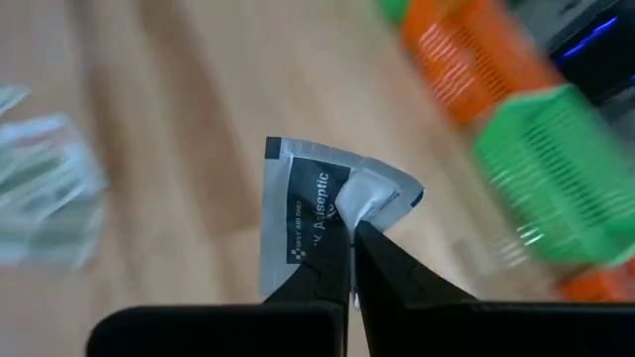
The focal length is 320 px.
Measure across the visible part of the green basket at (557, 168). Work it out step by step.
Real span ≈ 15.3 cm
Edge pixels: (518, 98), (609, 264)
Span in the image = √((609 − 518)² + (264 − 98)²) = 189 px
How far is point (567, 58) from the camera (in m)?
2.298
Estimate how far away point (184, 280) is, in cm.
18.4
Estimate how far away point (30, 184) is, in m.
0.174
